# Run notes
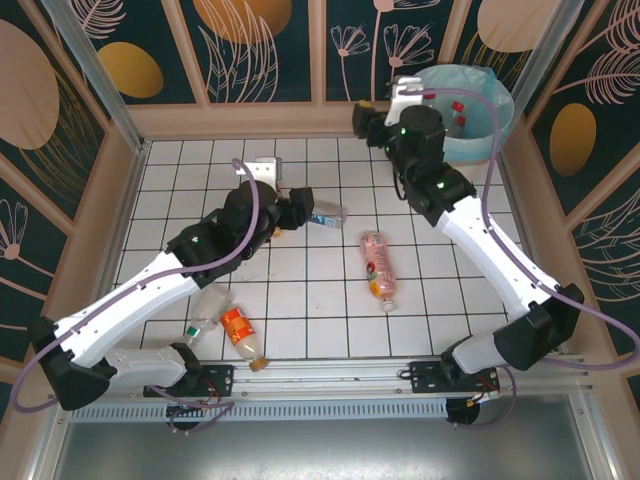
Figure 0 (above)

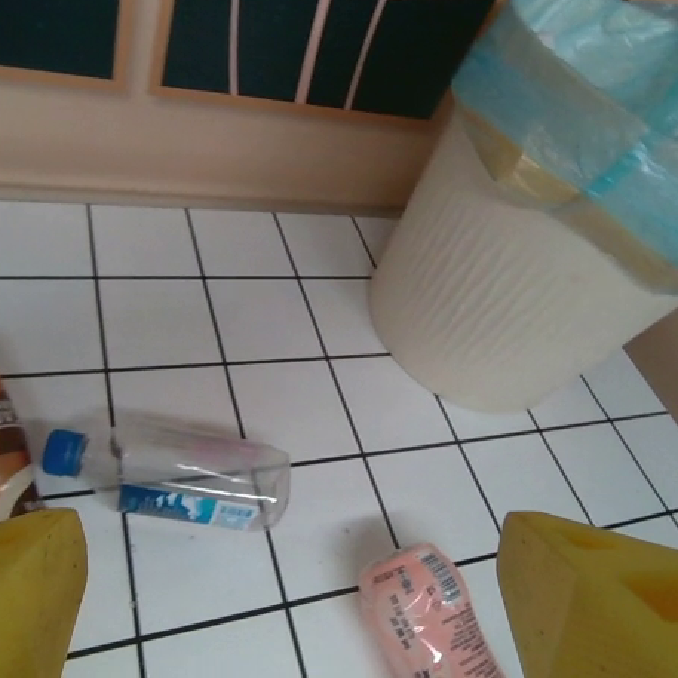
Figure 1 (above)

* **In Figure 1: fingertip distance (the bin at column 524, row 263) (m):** 0.395
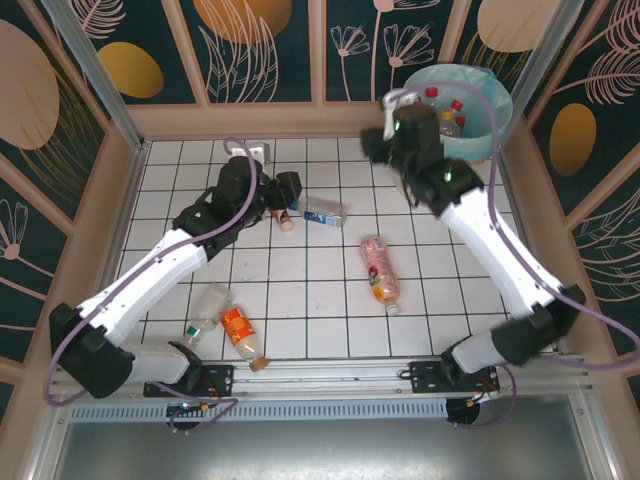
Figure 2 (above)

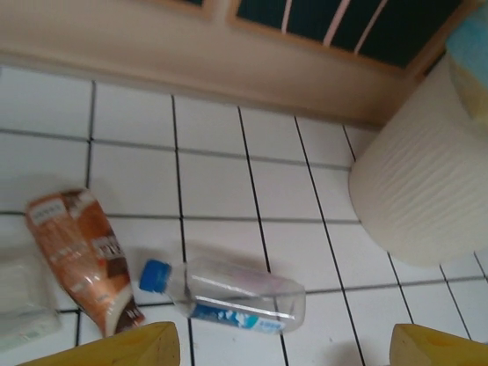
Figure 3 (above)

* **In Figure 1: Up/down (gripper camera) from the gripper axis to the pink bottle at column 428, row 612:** down
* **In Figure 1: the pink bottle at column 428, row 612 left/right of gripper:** right
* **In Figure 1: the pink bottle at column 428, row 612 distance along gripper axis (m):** 0.177
